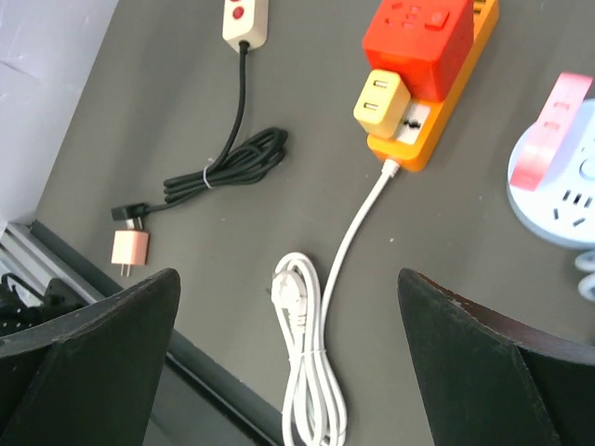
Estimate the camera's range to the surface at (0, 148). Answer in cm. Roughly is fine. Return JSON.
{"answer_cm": 62}

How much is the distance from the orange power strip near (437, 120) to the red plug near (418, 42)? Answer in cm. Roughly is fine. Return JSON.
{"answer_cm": 7}

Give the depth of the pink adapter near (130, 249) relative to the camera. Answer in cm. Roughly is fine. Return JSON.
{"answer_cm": 45}

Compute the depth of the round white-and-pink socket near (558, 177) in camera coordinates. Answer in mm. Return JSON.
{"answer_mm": 246}

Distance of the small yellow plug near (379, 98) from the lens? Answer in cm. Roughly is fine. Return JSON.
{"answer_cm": 27}

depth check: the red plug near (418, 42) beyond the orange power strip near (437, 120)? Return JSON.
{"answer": false}

